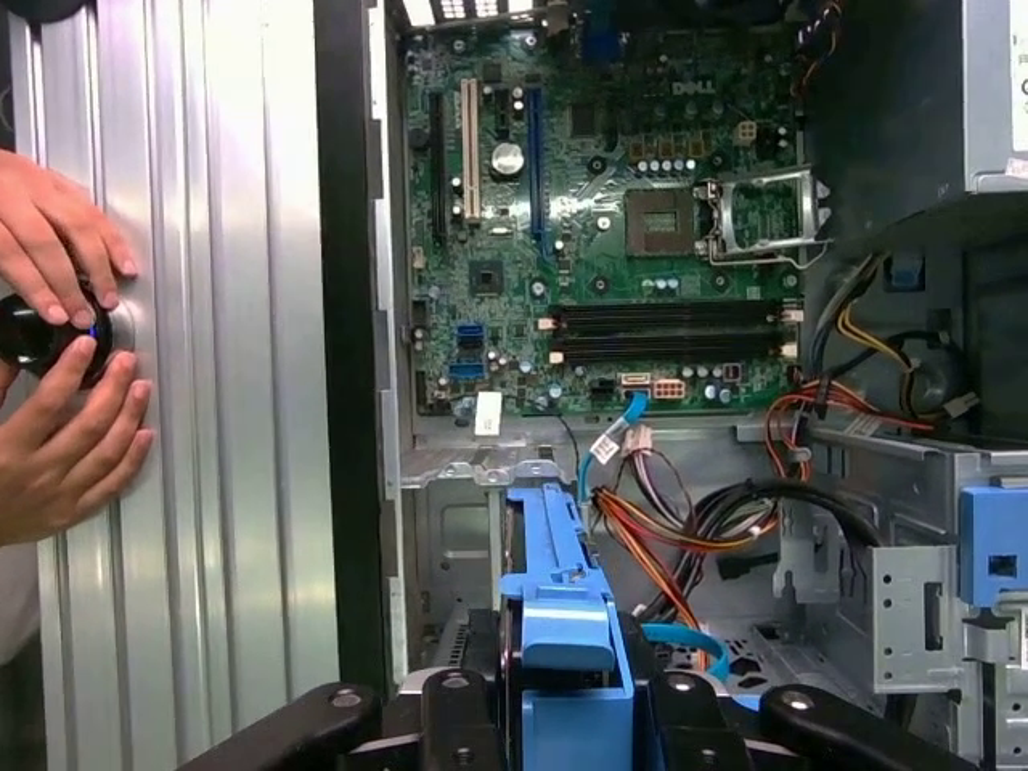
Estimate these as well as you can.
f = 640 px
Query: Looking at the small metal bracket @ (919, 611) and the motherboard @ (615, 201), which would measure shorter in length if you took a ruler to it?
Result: the small metal bracket
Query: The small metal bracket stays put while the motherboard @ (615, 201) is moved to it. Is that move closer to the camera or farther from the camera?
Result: closer
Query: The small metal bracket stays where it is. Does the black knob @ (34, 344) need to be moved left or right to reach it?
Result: right
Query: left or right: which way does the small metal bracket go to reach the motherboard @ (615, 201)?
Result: left
